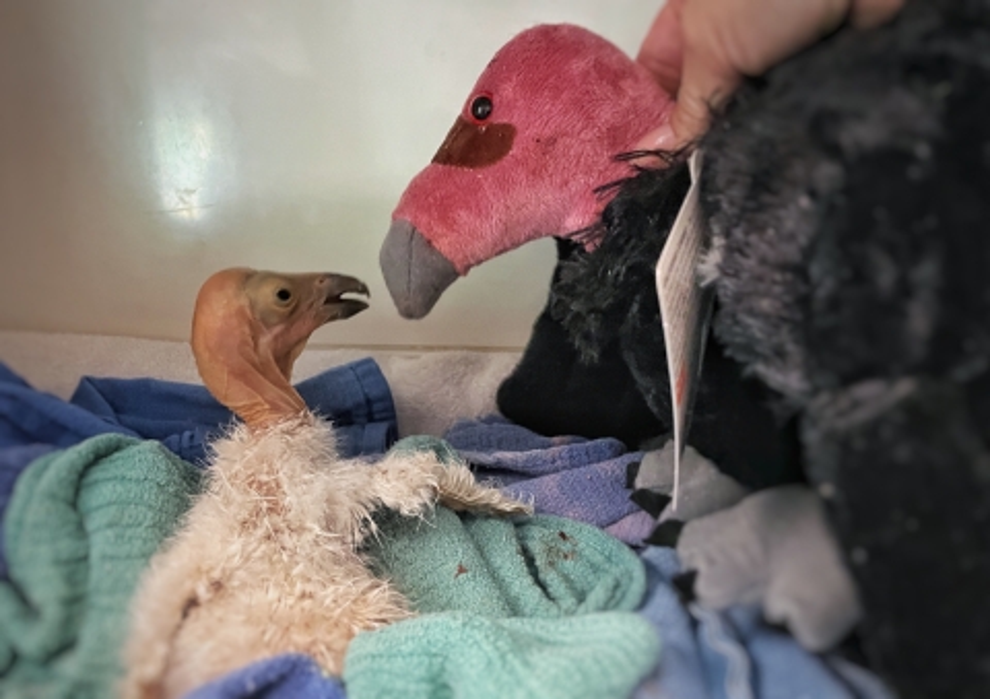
Tell me how long the white hanging tag near (685,308) is, end to end. Give it in metres. A rough figure will do. Reply in plain English.
Maybe 0.13 m.
